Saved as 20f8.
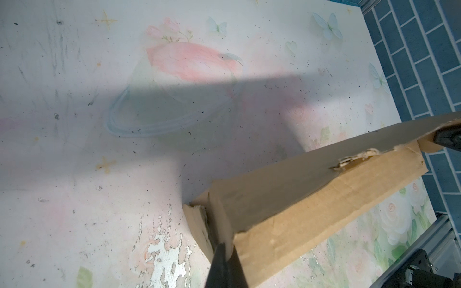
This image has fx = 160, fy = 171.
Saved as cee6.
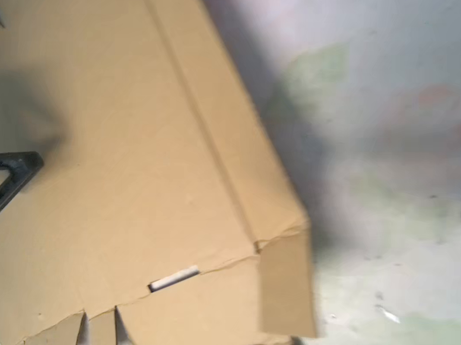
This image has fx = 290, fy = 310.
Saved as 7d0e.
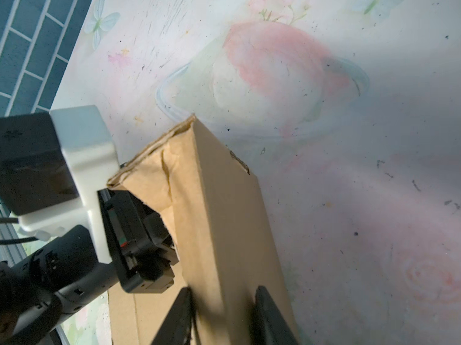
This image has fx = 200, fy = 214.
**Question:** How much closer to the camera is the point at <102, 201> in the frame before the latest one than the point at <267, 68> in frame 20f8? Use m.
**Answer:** 0.120 metres.

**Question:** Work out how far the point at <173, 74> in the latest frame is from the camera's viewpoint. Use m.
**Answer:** ~0.316 metres.

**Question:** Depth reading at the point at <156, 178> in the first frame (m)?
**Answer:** ~0.248 metres.

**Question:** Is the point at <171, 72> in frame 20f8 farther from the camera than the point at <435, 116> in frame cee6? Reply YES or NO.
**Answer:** YES.

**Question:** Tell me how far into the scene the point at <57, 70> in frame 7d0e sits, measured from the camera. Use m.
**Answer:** ~0.496 metres.

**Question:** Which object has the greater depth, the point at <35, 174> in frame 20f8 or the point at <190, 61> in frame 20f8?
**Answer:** The point at <190, 61> in frame 20f8.

